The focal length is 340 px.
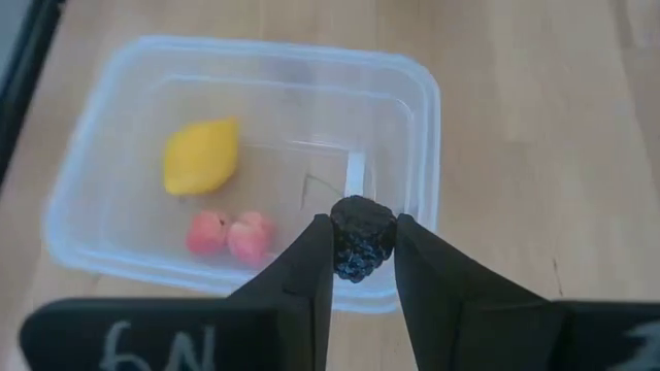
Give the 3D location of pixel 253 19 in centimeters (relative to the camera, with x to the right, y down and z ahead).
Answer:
(-6.8, -14.6, 28.9)

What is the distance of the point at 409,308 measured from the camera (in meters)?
0.09

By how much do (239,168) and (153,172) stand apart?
0.217 ft

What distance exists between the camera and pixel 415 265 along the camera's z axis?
81 millimetres

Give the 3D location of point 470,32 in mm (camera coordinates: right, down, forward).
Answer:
(117, -129, 276)

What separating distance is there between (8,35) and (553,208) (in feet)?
1.51

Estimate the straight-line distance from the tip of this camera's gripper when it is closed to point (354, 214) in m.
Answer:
0.01

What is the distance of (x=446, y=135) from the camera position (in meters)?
0.25

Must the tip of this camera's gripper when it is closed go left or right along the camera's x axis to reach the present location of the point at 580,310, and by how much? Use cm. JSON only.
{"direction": "right", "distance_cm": 1.7}

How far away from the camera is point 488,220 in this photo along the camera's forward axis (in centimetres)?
22.8

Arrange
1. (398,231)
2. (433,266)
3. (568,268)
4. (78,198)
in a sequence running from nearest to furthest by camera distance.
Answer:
1. (433,266)
2. (398,231)
3. (568,268)
4. (78,198)

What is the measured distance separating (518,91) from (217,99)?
0.778 feet

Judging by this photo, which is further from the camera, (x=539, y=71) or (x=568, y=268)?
(x=539, y=71)

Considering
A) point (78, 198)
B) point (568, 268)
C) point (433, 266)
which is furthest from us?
point (78, 198)

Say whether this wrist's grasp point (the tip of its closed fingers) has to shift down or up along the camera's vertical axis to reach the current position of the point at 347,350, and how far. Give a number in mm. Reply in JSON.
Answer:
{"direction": "down", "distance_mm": 84}

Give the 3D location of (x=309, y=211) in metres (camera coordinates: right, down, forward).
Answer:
(-0.015, 0.018, 0.235)

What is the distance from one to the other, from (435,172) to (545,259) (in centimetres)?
9.1

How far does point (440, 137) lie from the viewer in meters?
0.25

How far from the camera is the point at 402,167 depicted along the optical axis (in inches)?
9.53

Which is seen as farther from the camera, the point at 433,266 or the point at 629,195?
the point at 629,195

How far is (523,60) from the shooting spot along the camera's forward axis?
10.45 inches

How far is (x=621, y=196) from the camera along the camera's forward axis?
22.9 centimetres

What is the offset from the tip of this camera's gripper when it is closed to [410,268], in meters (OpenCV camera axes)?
(0.010, 0.002, -0.025)

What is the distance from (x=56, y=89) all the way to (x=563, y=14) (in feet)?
1.41

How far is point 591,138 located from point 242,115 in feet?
0.86

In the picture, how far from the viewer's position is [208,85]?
10.65 inches

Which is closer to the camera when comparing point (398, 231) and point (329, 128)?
point (398, 231)
